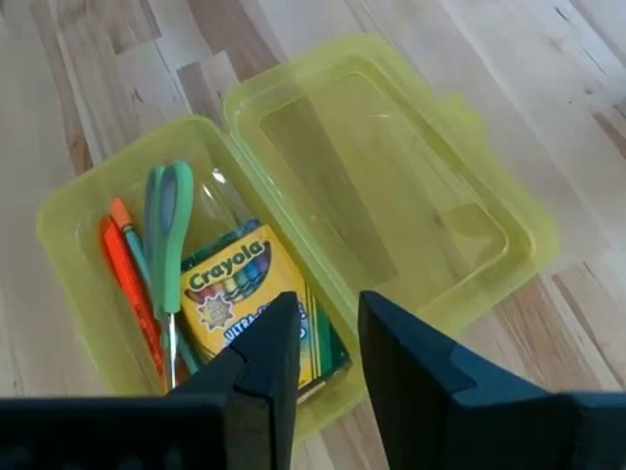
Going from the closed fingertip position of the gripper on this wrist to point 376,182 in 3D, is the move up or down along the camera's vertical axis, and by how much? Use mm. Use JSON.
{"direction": "up", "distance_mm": 57}

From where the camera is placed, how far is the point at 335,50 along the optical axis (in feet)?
1.14

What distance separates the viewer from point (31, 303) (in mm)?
293

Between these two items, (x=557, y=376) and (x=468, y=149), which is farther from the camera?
(x=468, y=149)

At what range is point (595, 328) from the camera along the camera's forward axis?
27.1 cm

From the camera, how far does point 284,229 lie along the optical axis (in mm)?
279

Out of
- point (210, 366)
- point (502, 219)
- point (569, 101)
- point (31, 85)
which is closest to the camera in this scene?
point (210, 366)

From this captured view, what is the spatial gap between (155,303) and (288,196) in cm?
11.6

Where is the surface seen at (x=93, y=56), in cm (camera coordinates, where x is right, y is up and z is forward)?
(-19.5, 15.8, 36.2)

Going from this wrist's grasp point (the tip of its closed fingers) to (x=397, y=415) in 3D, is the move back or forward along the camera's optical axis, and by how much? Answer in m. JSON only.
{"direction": "back", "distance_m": 0.031}

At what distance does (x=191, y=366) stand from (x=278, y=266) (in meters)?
0.08

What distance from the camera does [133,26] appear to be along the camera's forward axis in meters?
0.37

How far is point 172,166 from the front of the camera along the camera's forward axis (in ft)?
0.82

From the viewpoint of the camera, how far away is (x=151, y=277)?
0.27m

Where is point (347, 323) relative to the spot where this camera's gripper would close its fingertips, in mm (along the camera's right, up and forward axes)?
(15, -33, 139)

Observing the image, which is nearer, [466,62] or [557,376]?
[557,376]

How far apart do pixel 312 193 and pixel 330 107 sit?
74 millimetres

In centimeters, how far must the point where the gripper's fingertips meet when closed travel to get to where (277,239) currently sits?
16.3

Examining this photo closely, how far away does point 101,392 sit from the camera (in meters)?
0.27

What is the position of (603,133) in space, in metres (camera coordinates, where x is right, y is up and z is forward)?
(0.209, 0.073, 0.313)

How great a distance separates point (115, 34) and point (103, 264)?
0.704 feet

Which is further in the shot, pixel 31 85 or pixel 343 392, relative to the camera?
pixel 31 85

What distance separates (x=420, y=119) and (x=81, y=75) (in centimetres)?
28.9

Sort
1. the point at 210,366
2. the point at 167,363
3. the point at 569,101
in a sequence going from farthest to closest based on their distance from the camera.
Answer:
the point at 569,101 → the point at 167,363 → the point at 210,366

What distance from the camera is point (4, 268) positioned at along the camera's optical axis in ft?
0.99

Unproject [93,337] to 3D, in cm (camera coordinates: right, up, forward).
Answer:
(-15.2, -7.1, 28.3)

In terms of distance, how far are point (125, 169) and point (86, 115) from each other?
74 mm
